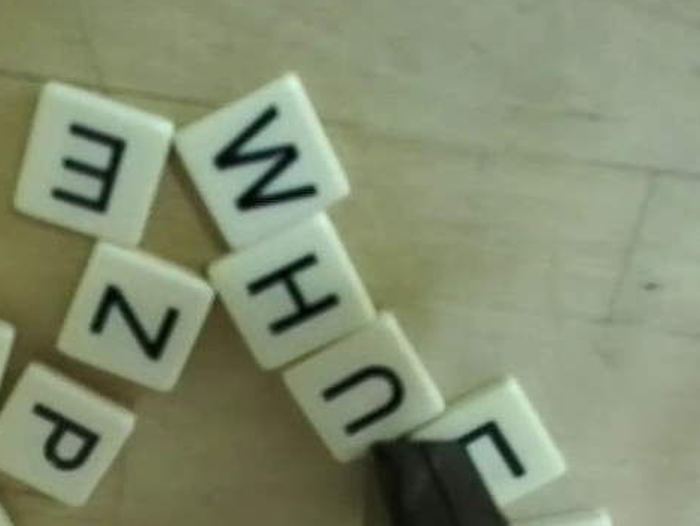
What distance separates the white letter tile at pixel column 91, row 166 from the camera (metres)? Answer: 0.151
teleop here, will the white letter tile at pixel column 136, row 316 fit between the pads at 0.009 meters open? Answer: no
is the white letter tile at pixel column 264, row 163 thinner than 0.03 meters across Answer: yes
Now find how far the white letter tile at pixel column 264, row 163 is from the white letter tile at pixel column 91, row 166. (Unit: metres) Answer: 0.024
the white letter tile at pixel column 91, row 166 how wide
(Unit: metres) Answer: 0.018
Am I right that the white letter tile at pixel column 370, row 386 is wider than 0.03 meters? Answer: no
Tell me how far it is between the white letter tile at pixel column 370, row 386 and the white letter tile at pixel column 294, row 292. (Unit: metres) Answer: 0.019
